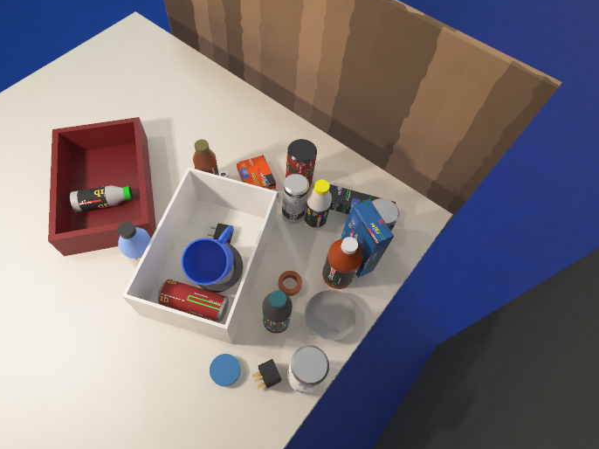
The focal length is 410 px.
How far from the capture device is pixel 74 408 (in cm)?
74.1

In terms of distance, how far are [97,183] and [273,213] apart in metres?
0.443

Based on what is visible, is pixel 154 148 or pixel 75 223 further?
pixel 154 148

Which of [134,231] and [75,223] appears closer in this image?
[134,231]

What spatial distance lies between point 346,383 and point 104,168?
108.2cm

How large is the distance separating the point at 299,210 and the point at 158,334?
0.387 meters

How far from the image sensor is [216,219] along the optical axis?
94.6 centimetres

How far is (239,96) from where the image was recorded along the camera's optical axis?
3.738ft

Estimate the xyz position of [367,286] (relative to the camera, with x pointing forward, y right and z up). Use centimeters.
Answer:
(89.8, 14.6, -13.4)

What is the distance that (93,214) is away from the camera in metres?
0.930

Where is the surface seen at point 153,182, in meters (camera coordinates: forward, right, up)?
(0.986, -0.356, 0.103)

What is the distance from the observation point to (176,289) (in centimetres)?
80.5

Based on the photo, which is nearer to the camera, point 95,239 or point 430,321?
point 95,239

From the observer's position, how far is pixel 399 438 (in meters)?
1.183

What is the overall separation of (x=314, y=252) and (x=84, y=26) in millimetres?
2212

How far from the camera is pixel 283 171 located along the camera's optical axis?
1.027 meters

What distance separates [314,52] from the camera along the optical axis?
109.3 cm
